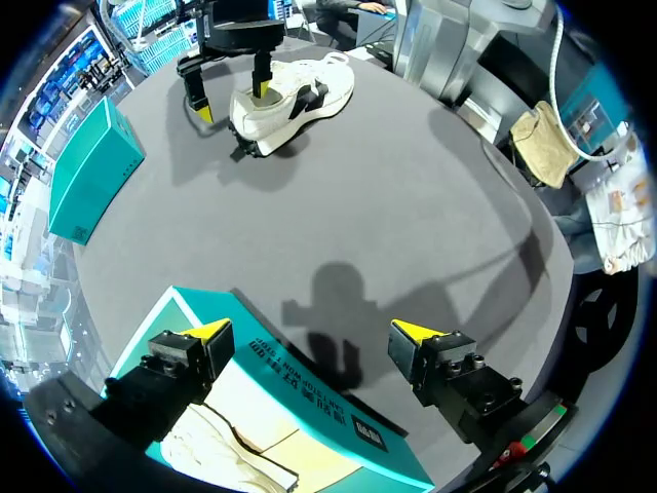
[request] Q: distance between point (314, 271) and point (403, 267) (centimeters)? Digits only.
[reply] 13.0
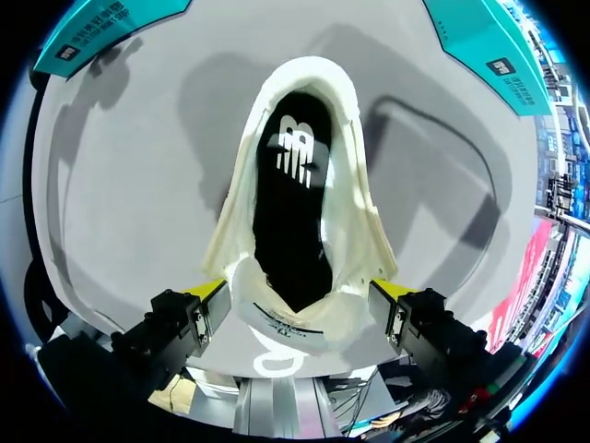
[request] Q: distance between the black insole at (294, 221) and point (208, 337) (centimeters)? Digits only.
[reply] 11.7
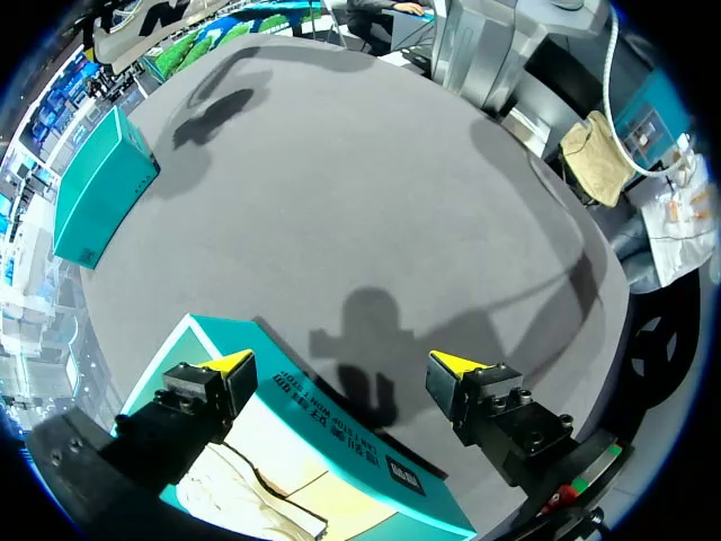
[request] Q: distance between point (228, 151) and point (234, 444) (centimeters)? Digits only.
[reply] 49.3
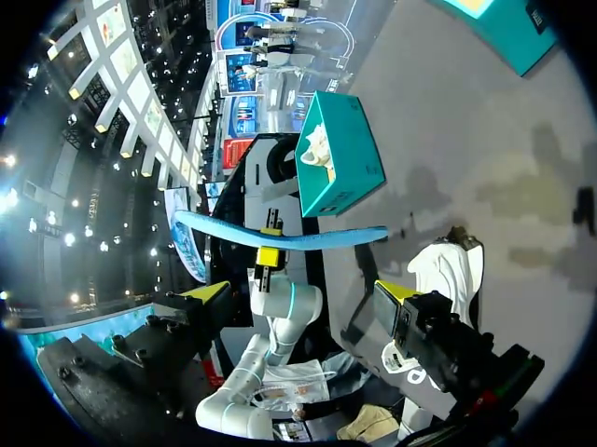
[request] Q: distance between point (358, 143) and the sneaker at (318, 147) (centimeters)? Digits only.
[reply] 20.4
